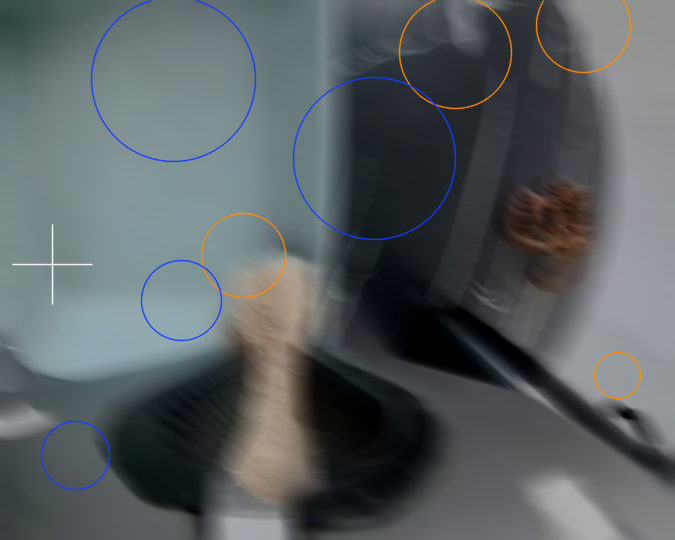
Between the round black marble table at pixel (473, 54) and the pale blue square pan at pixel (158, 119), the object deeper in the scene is the round black marble table.
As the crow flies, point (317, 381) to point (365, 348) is 98 millimetres.
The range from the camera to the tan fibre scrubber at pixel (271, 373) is 106 millimetres.
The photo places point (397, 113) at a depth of 124 millimetres.
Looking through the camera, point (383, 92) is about 116 millimetres away.
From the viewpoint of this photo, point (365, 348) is 193 millimetres away.
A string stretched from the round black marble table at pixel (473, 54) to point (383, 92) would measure 84 millimetres.
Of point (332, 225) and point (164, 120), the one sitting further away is point (332, 225).
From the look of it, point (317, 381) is 101 millimetres from the camera.
